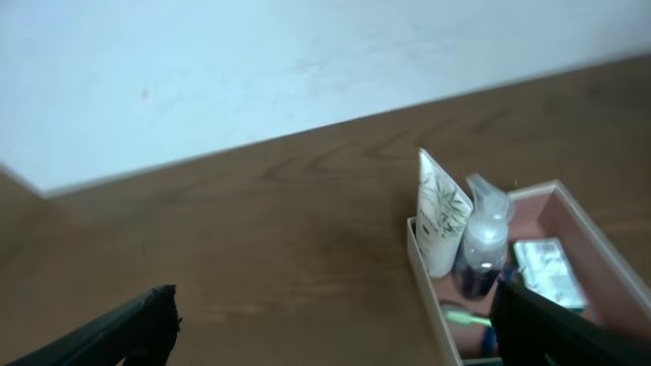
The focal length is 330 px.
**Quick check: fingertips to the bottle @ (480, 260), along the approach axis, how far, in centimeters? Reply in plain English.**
The forward offset of the bottle @ (480, 260) from the gripper's fingertips along the approach axis is 20.9 cm.

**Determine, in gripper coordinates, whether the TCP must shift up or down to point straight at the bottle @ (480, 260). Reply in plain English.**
To aim directly at the bottle @ (480, 260), the end effector must shift, in its own frame, down.

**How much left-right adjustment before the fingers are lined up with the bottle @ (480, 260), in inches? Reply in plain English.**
In the left-right direction, the bottle @ (480, 260) is displaced from the claw by 6.4 in to the right.

